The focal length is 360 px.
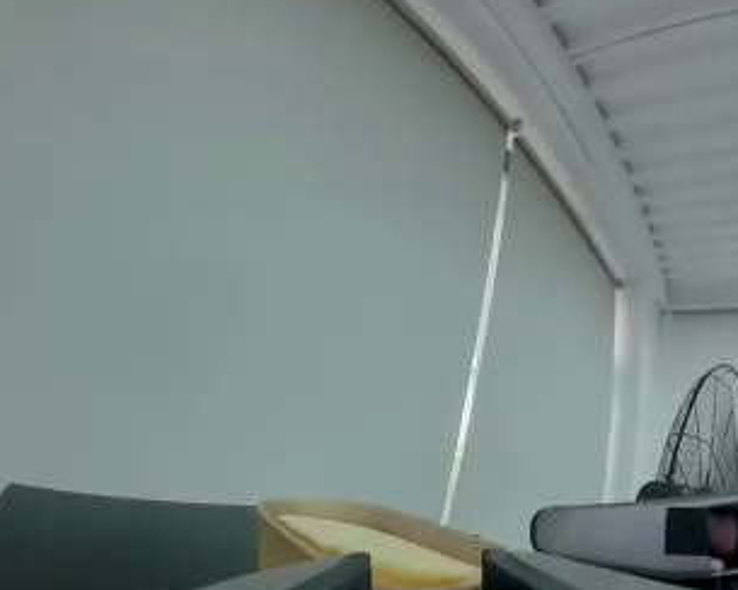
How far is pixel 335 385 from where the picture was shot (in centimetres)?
88.2

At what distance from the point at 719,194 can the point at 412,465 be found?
8.712 ft

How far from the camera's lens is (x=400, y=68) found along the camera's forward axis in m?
1.209

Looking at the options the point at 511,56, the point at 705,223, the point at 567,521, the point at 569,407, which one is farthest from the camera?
the point at 705,223

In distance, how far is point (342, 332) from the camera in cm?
91.8

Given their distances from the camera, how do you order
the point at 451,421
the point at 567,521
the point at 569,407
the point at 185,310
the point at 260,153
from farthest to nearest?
the point at 569,407 > the point at 451,421 > the point at 260,153 > the point at 185,310 > the point at 567,521

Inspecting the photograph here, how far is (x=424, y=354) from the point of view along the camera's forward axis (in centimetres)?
108.9

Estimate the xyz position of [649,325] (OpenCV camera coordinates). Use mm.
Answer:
(2328, 160, 2524)

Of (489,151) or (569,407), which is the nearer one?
(489,151)

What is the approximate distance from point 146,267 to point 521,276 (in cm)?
138.1

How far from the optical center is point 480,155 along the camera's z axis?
1446 mm

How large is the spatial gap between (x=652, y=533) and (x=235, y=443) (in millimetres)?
763

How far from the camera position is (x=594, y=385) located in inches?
79.48

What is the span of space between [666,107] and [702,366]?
8.459ft

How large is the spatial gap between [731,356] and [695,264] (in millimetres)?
1013

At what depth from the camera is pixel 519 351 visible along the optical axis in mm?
1453

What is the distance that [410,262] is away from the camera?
1.107 m

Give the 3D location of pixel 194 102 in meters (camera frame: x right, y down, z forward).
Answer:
(-0.380, -0.423, 0.763)

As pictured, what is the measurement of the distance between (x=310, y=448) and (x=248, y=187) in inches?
23.91

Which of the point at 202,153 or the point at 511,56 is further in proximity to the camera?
the point at 511,56

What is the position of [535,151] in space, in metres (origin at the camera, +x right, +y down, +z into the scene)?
(0.792, -0.743, 1.688)

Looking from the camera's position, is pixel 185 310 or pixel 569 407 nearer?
pixel 185 310

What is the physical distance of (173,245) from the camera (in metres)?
0.702
